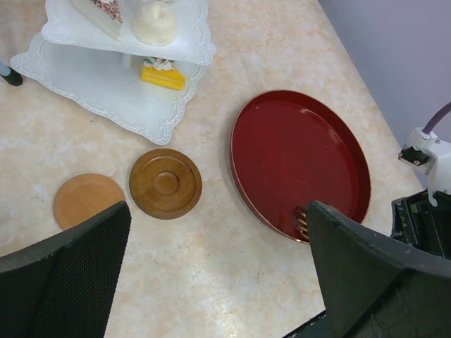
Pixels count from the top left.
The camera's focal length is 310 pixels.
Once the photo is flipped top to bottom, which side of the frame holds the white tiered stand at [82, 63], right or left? left
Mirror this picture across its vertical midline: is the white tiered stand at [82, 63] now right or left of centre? right
